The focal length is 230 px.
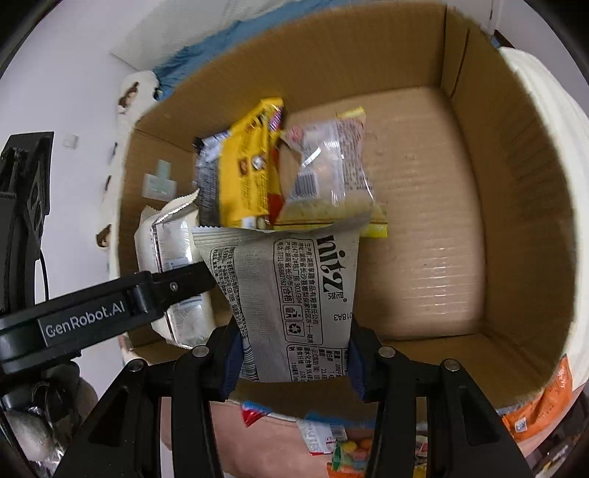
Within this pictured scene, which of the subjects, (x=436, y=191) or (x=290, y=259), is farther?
(x=436, y=191)

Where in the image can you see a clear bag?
[327,172]

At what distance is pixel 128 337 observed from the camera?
15.9 cm

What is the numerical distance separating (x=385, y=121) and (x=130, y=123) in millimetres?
1202

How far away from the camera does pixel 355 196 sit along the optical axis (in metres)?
0.169

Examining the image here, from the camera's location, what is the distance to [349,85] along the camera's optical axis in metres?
0.162

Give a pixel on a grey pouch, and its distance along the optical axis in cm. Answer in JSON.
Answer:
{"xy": [290, 283], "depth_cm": 8.6}

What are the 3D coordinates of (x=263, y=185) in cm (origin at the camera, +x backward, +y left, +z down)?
(-17.6, 2.2, -5.0)

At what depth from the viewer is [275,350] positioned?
0.298 feet

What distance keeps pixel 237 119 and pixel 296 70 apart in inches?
3.36

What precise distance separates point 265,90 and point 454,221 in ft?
0.649

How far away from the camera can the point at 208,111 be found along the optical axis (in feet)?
0.613

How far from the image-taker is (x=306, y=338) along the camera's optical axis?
3.43 inches

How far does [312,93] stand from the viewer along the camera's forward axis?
176 mm

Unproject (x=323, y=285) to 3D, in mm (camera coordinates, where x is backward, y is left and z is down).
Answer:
(-83, -12, 13)

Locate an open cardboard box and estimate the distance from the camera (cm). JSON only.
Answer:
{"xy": [434, 228], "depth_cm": 15.9}

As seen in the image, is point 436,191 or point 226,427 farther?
point 226,427

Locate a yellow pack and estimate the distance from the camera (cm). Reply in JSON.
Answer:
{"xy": [250, 172], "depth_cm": 18.2}

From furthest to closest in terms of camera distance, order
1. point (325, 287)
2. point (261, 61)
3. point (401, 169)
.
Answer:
point (401, 169) → point (261, 61) → point (325, 287)

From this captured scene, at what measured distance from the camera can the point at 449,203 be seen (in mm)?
153

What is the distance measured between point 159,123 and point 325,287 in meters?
0.237
